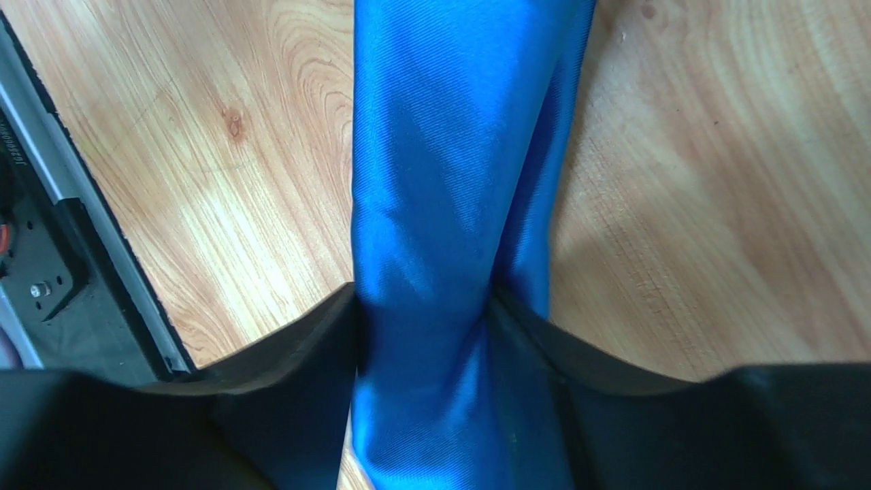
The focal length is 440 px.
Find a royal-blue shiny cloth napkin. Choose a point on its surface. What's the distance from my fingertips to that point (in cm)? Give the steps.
Where the fingertips would meet: at (428, 294), depth: about 14.9 cm
Royal-blue shiny cloth napkin: at (467, 65), depth: about 10.9 cm
Forward = object depth - fingertip depth = 10.9 - 14.9 = -4.0 cm
Right of the fingertips: about 1.0 cm
Down from the fingertips: about -6.1 cm
Straight-line distance = sqrt(forward^2 + right^2 + down^2) = sqrt((-4.0)^2 + 1.0^2 + (-6.1)^2) = 7.4 cm
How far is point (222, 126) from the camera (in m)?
0.200
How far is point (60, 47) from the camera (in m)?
0.242
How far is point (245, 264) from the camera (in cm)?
21.2
